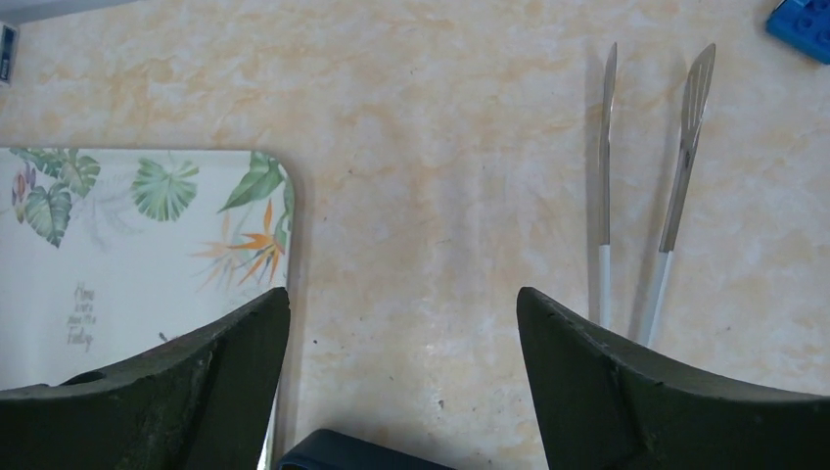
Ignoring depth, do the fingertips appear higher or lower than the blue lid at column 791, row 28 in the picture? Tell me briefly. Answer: The fingertips are lower in the picture.
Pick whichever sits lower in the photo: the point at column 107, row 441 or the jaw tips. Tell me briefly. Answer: In the photo, the point at column 107, row 441 appears lower than the jaw tips.
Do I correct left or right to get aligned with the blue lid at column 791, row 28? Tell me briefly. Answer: Right, no doubt.
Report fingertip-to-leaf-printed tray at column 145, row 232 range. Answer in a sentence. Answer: It measures 0.352 meters.
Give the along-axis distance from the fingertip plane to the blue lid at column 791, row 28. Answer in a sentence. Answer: That'd be 0.226 meters.
